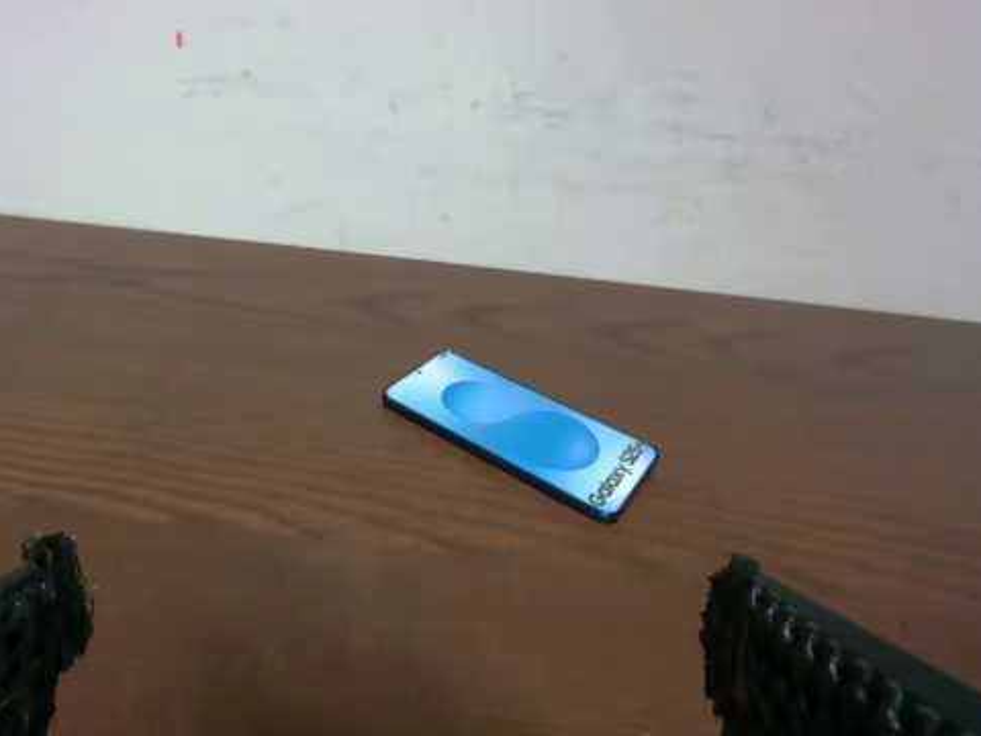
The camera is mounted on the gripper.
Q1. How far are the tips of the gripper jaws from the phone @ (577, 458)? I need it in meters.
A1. 0.296

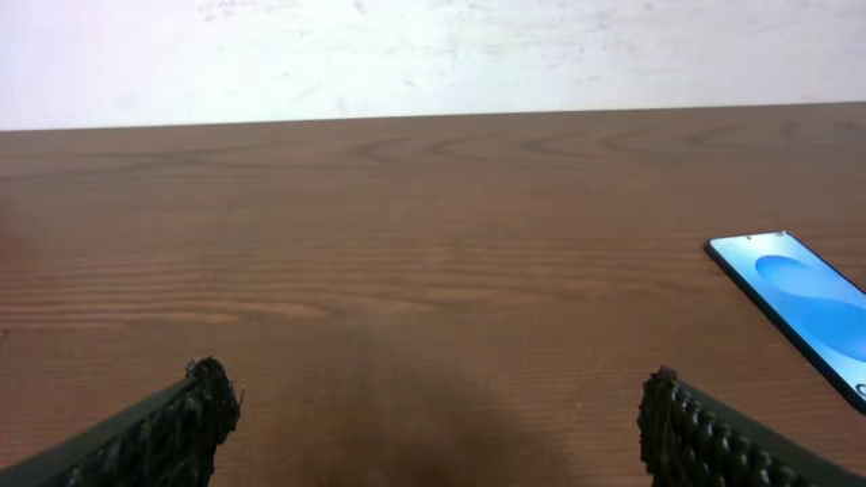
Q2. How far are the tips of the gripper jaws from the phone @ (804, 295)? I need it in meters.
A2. 0.324

